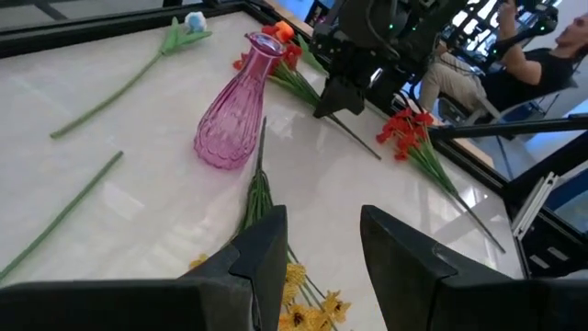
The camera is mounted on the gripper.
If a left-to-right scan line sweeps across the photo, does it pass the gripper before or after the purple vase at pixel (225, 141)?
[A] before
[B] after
[B]
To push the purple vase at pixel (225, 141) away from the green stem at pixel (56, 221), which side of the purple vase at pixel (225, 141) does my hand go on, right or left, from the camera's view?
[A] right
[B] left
[B]
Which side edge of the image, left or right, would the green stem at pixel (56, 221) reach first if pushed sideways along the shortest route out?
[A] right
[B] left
[B]
